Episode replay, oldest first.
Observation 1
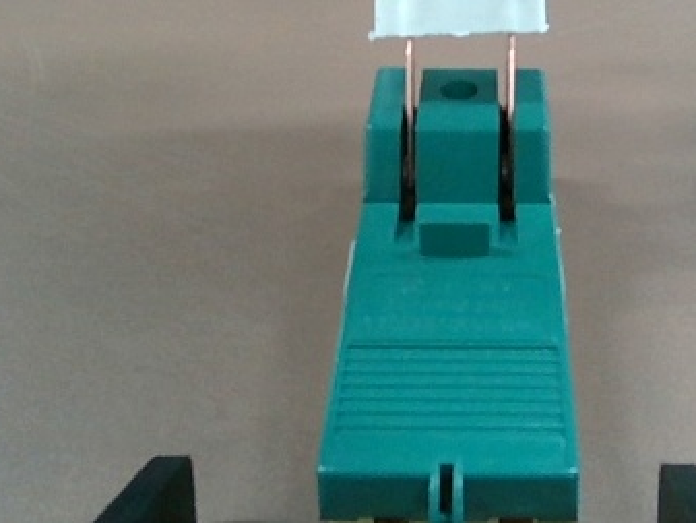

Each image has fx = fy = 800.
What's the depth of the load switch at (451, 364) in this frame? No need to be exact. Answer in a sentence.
The image puts the load switch at (451, 364) at a depth of 6 inches.
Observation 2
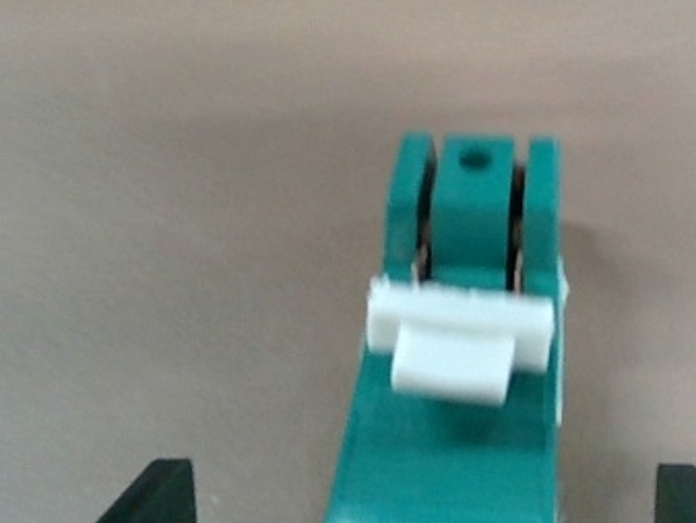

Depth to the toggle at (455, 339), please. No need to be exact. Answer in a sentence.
In camera coordinates, the toggle at (455, 339) has a depth of 6 inches.
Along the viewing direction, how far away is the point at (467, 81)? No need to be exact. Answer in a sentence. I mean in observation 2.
Relative to the camera, the point at (467, 81) sits at a depth of 12 inches.
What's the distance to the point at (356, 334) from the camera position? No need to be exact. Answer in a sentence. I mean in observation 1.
From where the picture was taken, the point at (356, 334) is about 6 inches away.
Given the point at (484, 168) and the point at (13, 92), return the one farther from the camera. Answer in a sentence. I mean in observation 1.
Out of the point at (484, 168) and the point at (13, 92), the one further from the camera is the point at (13, 92).
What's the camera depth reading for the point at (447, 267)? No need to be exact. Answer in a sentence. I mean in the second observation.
Measured from the camera, the point at (447, 267) is 7 inches away.
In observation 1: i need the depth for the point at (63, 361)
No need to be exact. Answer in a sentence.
The z-distance from the camera to the point at (63, 361) is 8 inches.
